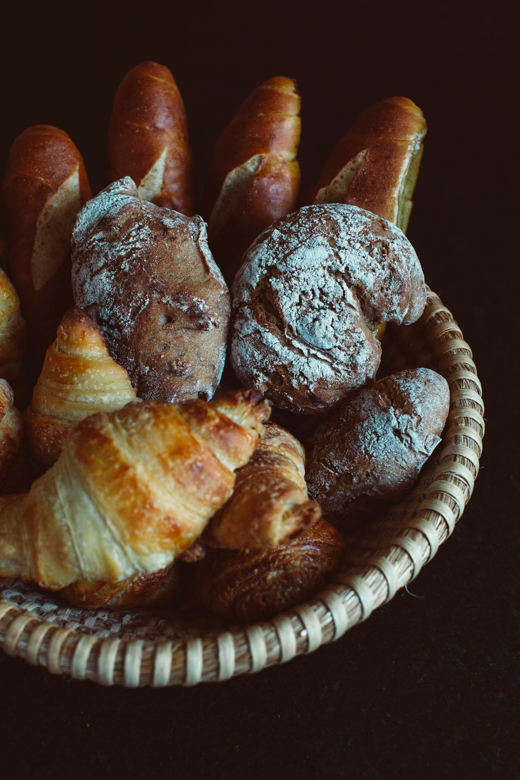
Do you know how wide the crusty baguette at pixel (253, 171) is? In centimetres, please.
Approximately 4.8 centimetres.

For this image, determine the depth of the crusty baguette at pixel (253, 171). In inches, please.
Approximately 15.3 inches.

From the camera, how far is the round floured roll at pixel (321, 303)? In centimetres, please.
Approximately 33.3 centimetres.

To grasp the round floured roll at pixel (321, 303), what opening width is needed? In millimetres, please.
Approximately 96 millimetres.

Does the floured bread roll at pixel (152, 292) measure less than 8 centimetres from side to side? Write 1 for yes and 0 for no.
1

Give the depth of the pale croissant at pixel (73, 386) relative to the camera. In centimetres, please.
Approximately 30.7 centimetres.

